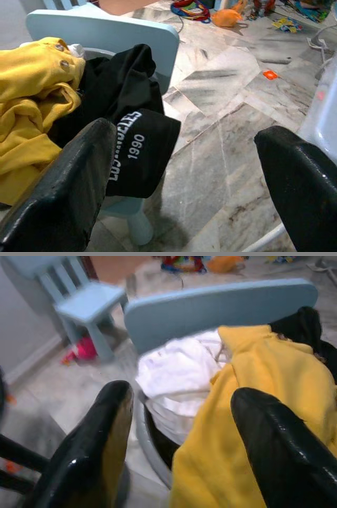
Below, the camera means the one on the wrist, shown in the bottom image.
Of the two, the spot at (87, 390) and the round basket at (149, 441), the farther is the spot at (87, 390).
Of the spot at (239, 364) and the spot at (173, 427), the camera is farther from the spot at (173, 427).
The Euclidean distance from the round basket at (149, 441) to the spot at (173, 427) measures 0.040 m.
The spot at (192, 365) is at a depth of 0.276 m.
